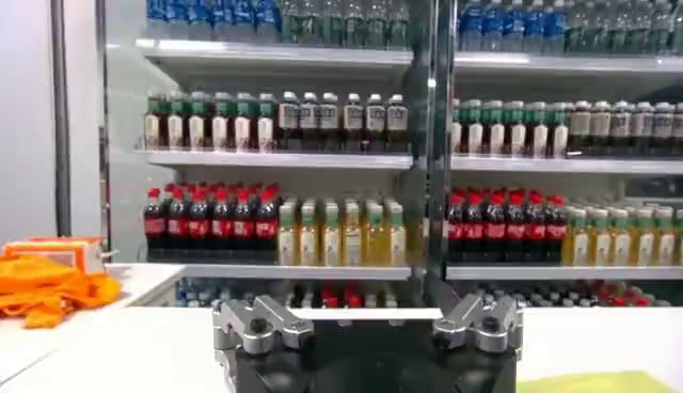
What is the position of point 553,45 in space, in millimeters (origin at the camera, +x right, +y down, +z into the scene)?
(727, -537, 1204)

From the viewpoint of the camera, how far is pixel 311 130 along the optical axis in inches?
45.67

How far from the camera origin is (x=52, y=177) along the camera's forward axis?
1.66 m

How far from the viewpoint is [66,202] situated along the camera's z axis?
1.68 meters

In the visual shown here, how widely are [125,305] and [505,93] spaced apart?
4.693 feet

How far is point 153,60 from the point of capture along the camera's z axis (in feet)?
3.87

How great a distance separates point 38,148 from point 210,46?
3.833ft

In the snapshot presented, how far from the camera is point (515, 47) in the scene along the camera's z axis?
1.19m

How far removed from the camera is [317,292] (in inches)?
50.86

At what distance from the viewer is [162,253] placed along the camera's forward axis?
3.683 feet

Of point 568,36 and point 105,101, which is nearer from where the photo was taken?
point 105,101

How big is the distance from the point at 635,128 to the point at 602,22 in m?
0.38

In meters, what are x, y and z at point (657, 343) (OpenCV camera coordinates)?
(0.476, 0.214, 0.529)

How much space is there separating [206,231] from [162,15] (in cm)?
71.0

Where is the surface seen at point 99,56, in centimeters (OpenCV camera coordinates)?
(-68.8, -41.1, 98.9)

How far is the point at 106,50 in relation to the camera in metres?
1.01

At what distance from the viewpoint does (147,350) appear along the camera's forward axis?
46.9 centimetres

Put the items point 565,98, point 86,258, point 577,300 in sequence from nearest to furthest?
point 86,258 < point 577,300 < point 565,98

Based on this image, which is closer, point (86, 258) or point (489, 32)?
point (86, 258)

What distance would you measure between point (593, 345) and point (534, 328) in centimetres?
8.0

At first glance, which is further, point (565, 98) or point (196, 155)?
point (565, 98)

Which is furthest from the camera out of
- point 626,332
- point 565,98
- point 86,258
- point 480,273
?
point 565,98

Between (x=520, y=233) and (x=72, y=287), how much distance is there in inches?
47.50
